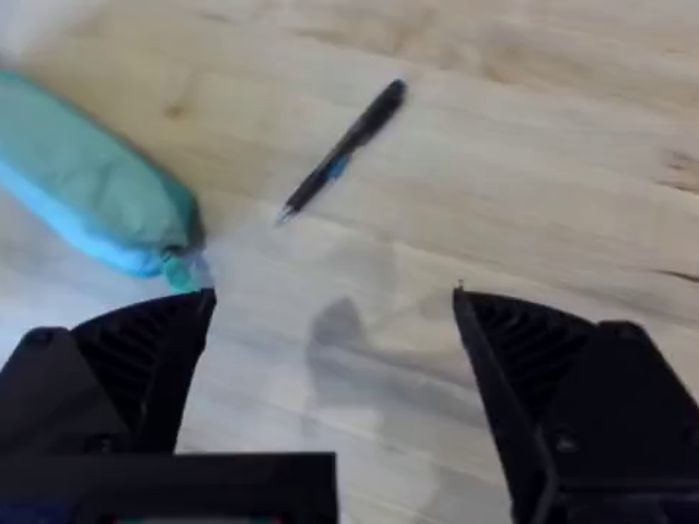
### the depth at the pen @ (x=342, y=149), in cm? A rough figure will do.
41

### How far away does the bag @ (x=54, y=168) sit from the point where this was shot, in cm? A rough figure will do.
35

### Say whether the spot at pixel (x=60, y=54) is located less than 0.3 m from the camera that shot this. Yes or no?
no

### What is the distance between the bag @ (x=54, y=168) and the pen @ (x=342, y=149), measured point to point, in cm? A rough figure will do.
20

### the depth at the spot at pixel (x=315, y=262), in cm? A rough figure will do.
41

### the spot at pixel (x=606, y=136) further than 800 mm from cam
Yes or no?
no

